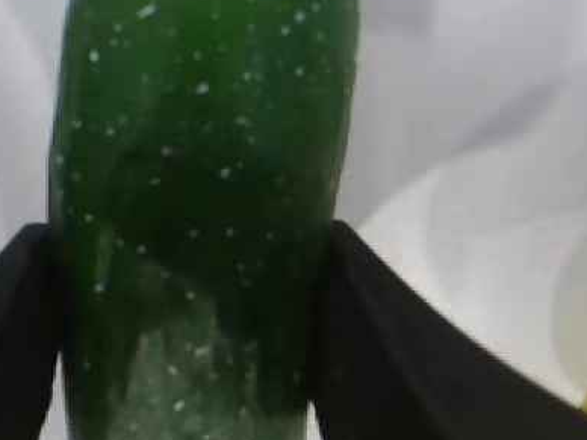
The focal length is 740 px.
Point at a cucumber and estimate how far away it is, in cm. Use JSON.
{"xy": [209, 55], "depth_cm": 8.9}
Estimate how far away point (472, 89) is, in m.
0.12
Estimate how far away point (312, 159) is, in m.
0.10
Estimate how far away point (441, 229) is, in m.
0.13
